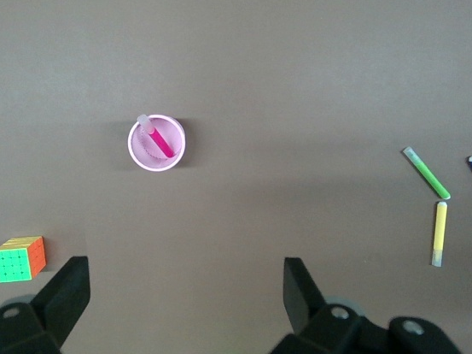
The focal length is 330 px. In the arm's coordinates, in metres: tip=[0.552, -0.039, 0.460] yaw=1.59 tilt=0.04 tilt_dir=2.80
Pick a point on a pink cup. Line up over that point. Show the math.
Pink cup: pixel (175, 162)
Where the gripper would land: (199, 172)
Error right in the image ≈ -0.035 m
Error up in the image ≈ 0.028 m
Image right, in the arm's axes = (cos(yaw), sin(yaw)) = (cos(1.59), sin(1.59)) = (-0.019, 1.000)
Image up, in the arm's axes = (-sin(yaw), cos(yaw)) = (-1.000, -0.019)
Move = error right · image right + error up · image up = -0.035 · (-0.019, 1.000) + 0.028 · (-1.000, -0.019) = (-0.027, -0.036) m
Target = tip + move = (0.552, -0.039) + (-0.027, -0.036) = (0.525, -0.075) m
Length of the move = √((-0.027)² + (-0.036)²) = 0.045 m
Lined up before moving (within 0.02 m)? 0.045 ≥ 0.02, so no
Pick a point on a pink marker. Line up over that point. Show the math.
Pink marker: pixel (161, 143)
Where the gripper would land: (199, 172)
Error right in the image ≈ -0.062 m
Error up in the image ≈ 0.057 m
Image right, in the arm's axes = (cos(yaw), sin(yaw)) = (cos(1.59), sin(1.59)) = (-0.019, 1.000)
Image up, in the arm's axes = (-sin(yaw), cos(yaw)) = (-1.000, -0.019)
Move = error right · image right + error up · image up = -0.062 · (-0.019, 1.000) + 0.057 · (-1.000, -0.019) = (-0.056, -0.063) m
Target = tip + move = (0.552, -0.039) + (-0.056, -0.063) = (0.496, -0.102) m
Length of the move = √((-0.056)² + (-0.063)²) = 0.084 m
Lined up before moving (within 0.02 m)? 0.084 ≥ 0.02, so no
